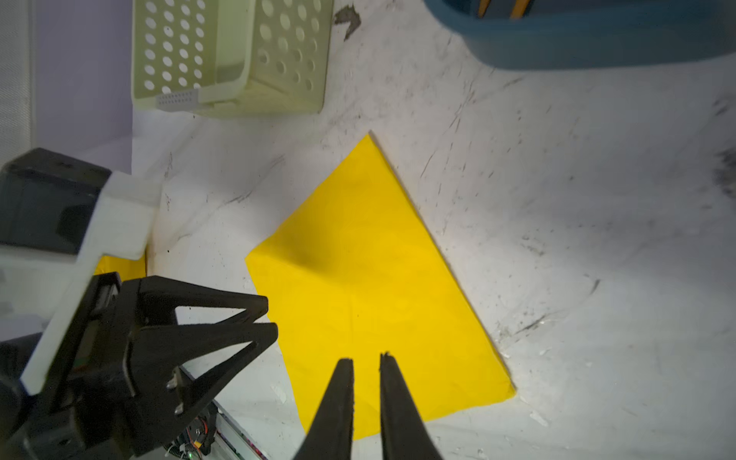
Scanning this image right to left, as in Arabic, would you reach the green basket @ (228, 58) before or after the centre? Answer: after
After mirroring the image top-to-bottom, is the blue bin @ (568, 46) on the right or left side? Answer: right
